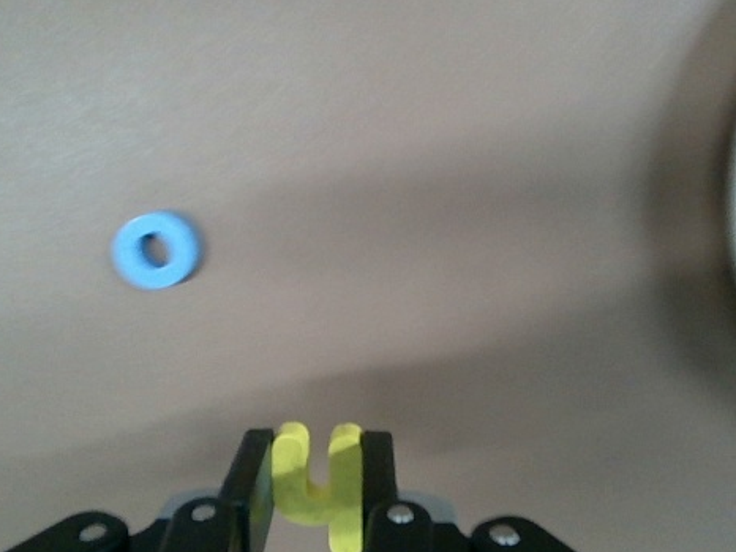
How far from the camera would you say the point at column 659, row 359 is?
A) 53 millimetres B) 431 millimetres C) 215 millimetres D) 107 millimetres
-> C) 215 millimetres
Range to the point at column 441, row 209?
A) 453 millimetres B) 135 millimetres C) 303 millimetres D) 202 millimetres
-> D) 202 millimetres
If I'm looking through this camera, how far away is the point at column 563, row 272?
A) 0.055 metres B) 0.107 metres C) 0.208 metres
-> C) 0.208 metres
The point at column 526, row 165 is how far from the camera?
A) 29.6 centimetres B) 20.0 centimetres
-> B) 20.0 centimetres
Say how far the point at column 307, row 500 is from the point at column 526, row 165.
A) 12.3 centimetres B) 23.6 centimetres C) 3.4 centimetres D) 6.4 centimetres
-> A) 12.3 centimetres
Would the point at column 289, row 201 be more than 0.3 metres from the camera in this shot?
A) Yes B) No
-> B) No
